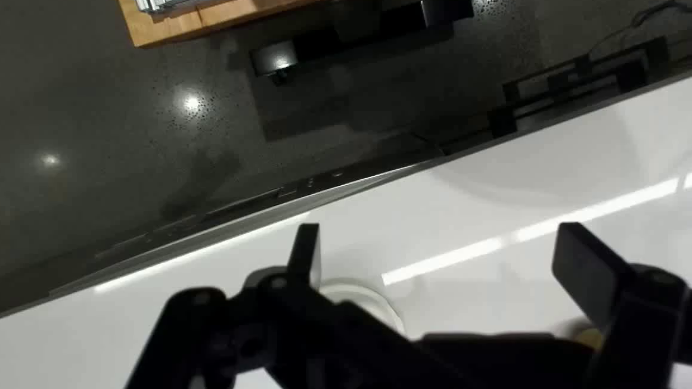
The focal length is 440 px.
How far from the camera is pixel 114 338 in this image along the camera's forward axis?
57.6 cm

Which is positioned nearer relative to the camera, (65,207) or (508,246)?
(508,246)

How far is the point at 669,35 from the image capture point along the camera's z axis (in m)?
1.228

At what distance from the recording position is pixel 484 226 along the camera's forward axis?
1.686 ft

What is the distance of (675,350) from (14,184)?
1.740 m

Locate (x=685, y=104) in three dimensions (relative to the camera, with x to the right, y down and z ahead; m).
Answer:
(0.370, -0.098, 0.467)

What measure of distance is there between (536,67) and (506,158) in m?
0.919

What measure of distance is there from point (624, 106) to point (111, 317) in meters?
0.664

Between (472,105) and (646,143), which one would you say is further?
(472,105)

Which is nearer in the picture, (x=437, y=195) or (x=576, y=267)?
(x=576, y=267)

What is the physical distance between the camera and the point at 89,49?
131.5 centimetres

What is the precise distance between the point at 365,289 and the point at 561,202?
0.821 feet

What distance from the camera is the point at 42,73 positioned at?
4.385ft

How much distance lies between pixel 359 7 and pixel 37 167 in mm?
1115

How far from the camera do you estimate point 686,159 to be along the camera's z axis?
48.1cm

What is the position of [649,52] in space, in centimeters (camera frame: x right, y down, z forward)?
(87.5, -40.9, 123.5)

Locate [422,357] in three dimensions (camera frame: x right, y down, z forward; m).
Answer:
(0.014, 0.030, 0.081)

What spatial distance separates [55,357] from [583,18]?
1.436 meters

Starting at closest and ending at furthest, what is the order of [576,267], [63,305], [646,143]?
[576,267]
[646,143]
[63,305]

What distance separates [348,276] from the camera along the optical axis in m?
0.537

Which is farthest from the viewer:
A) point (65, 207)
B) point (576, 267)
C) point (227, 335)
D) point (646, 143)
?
point (65, 207)

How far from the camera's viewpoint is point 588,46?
1246mm

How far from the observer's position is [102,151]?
54.31 inches
